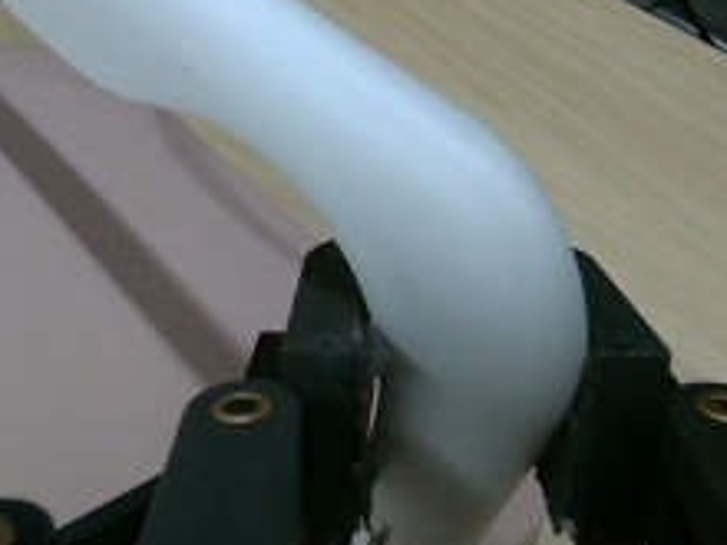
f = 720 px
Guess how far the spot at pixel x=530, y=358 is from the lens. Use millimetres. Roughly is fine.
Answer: 76mm
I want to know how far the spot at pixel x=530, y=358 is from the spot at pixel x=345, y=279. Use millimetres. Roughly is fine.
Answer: 27mm
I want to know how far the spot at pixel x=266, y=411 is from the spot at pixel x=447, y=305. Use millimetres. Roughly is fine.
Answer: 22mm
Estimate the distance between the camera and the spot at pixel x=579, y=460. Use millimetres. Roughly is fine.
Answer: 79mm
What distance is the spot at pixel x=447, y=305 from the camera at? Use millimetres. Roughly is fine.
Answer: 76mm
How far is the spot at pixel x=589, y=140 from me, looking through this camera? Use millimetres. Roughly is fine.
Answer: 388mm
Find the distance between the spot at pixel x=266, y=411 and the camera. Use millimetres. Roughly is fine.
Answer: 72mm
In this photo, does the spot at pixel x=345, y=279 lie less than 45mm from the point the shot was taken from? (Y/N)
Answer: N
